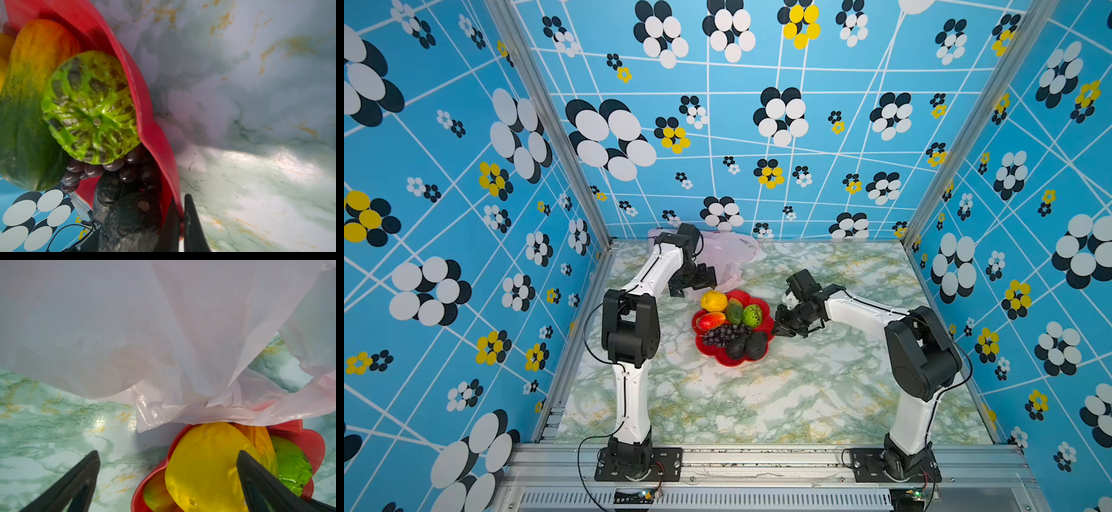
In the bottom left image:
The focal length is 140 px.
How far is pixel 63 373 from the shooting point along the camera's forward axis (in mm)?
143

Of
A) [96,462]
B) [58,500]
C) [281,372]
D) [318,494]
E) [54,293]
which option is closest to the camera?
[58,500]

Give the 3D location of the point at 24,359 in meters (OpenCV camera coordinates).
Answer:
(-0.138, -0.024, 0.131)

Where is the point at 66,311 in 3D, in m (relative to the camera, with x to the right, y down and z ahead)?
(-0.096, -0.065, 0.127)

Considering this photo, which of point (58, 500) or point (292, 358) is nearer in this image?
point (58, 500)

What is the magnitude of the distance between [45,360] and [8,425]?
79 mm

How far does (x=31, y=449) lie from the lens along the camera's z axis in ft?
0.54

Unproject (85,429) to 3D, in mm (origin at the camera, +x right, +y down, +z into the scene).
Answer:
(-97, 48, 168)

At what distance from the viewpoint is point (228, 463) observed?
0.11 meters

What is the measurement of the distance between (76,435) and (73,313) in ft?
0.42

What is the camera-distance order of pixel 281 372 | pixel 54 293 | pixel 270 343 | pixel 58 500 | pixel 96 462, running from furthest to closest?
pixel 281 372 → pixel 270 343 → pixel 54 293 → pixel 96 462 → pixel 58 500

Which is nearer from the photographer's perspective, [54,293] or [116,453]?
[54,293]

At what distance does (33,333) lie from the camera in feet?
0.41

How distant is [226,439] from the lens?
0.12m

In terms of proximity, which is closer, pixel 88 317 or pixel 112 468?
pixel 88 317

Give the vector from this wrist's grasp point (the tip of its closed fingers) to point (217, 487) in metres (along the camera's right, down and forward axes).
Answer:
(0.037, 0.023, 0.008)

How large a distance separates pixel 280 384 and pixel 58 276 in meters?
0.29

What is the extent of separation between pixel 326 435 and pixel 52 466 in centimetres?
44.5

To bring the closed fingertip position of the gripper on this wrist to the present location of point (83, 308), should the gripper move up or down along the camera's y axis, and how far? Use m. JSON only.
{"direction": "up", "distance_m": 0.115}

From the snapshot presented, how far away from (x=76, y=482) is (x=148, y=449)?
0.13m

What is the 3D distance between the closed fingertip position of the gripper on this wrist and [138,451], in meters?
0.11

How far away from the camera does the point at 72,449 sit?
0.17 metres

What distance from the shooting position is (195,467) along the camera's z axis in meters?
0.11

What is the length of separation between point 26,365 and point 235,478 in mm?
205

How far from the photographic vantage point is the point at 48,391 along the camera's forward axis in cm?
14.5

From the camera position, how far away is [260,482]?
73 mm

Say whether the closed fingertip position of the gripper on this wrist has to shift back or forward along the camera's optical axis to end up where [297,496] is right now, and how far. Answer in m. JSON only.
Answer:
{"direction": "back", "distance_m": 0.036}
